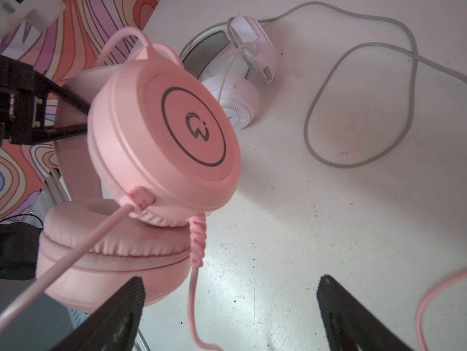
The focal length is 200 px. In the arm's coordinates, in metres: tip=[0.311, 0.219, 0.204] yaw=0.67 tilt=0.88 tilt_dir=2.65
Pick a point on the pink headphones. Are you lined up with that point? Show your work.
Pink headphones: at (165, 150)
Where the gripper would land, going straight down: (291, 258)
Error right in the image ≈ -0.021 m
Error up in the image ≈ 0.059 m
Image right, in the arm's axes = (cos(yaw), sin(yaw)) = (cos(0.67), sin(0.67)) = (0.784, 0.621)
Image up, in the arm's axes = (-sin(yaw), cos(yaw)) = (-0.621, 0.784)
Move = error right * image right + error up * image up = -0.021 * (0.784, 0.621) + 0.059 * (-0.621, 0.784) = (-0.053, 0.033) m
Goal = tip + move = (0.311, 0.219) + (-0.053, 0.033) = (0.258, 0.252) m
Length of the move = sqrt((-0.053)^2 + 0.033^2) = 0.062 m
Lined up (within 0.02 m)? 0.062 >= 0.02, so no
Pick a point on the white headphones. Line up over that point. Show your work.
White headphones: at (204, 54)
Where the gripper would land, going straight down: (291, 258)
Error right in the image ≈ -0.129 m
Error up in the image ≈ 0.354 m
Image right, in the arm's axes = (cos(yaw), sin(yaw)) = (cos(0.67), sin(0.67)) = (0.784, 0.621)
Image up, in the arm's axes = (-sin(yaw), cos(yaw)) = (-0.621, 0.784)
Move = error right * image right + error up * image up = -0.129 * (0.784, 0.621) + 0.354 * (-0.621, 0.784) = (-0.321, 0.197) m
Goal = tip + move = (0.311, 0.219) + (-0.321, 0.197) = (-0.010, 0.416) m
Length of the move = sqrt((-0.321)^2 + 0.197^2) = 0.377 m
Already lined up (within 0.02 m)? 0.377 >= 0.02, so no
